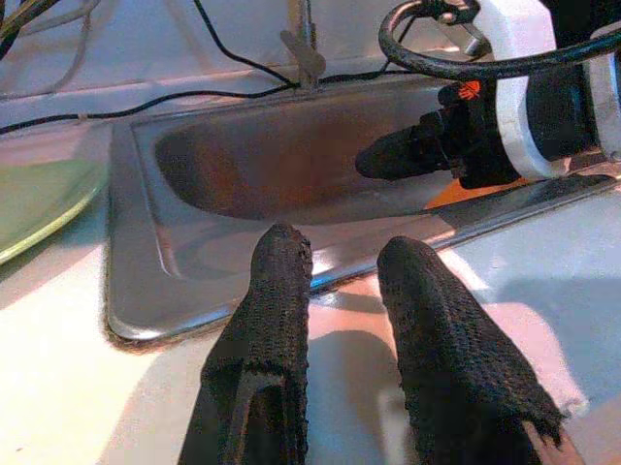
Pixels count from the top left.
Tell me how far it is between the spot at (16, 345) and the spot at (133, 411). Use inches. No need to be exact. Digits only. 2
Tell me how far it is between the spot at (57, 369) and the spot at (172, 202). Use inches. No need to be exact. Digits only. 5
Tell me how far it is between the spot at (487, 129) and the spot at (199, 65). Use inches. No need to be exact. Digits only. 17
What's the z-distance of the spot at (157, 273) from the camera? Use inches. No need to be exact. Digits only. 6
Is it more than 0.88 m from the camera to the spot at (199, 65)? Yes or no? no
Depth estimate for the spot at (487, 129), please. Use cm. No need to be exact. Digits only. 19
